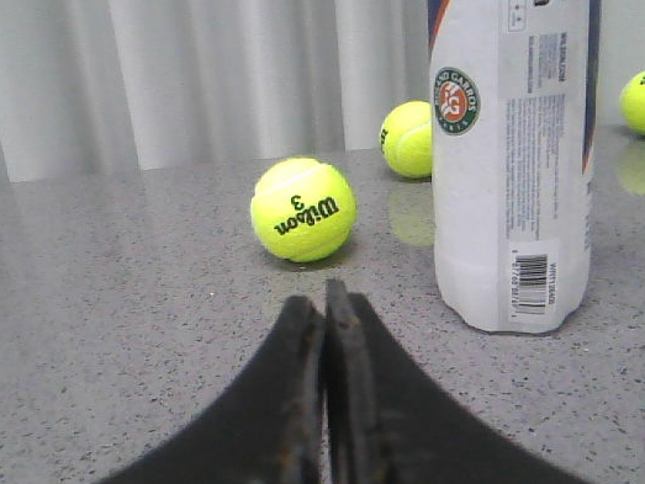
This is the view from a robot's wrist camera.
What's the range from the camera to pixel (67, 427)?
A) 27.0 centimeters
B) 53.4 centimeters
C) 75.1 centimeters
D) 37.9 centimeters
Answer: A) 27.0 centimeters
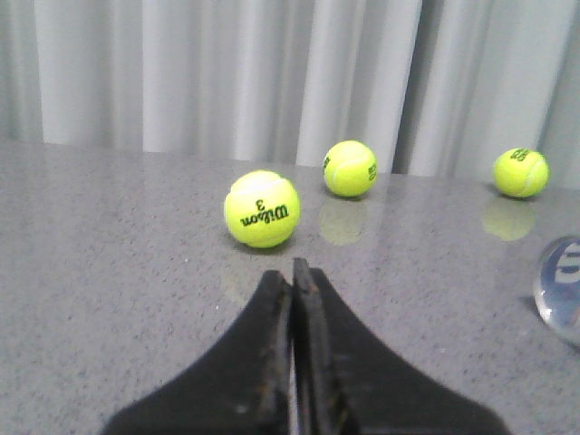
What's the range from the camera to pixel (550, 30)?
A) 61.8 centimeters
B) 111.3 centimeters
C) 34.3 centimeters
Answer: A) 61.8 centimeters
